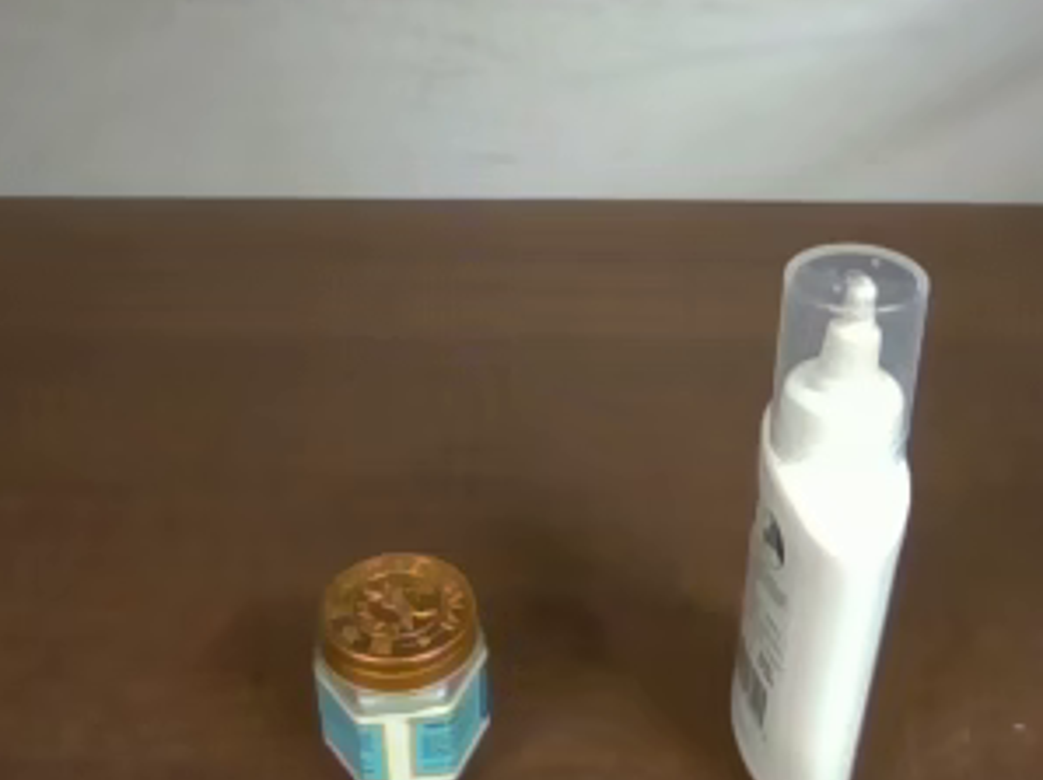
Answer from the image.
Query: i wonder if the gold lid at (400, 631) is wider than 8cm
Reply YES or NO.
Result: NO
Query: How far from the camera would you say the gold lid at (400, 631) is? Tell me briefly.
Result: Maybe 27.3cm.
